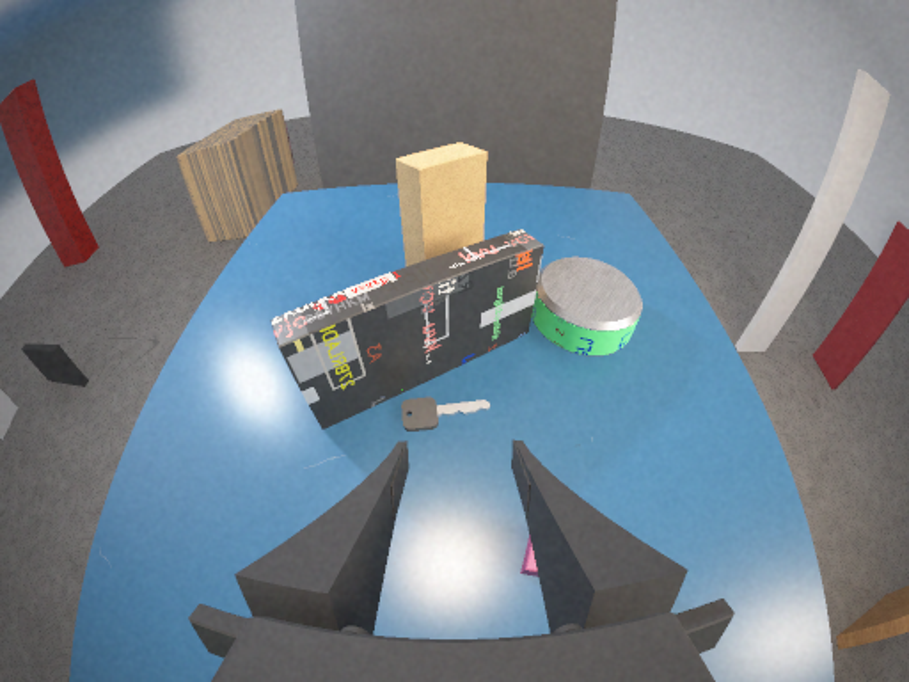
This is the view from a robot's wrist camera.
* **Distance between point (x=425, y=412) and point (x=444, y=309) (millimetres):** 66 millimeters
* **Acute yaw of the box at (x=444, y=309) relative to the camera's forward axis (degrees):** 59°
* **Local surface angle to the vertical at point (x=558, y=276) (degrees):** 90°
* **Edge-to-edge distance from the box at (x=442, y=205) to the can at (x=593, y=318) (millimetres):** 48 millimeters
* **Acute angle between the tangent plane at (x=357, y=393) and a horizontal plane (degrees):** 90°
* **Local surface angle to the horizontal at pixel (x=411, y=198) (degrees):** 90°
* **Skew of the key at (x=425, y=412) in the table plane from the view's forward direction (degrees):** 82°
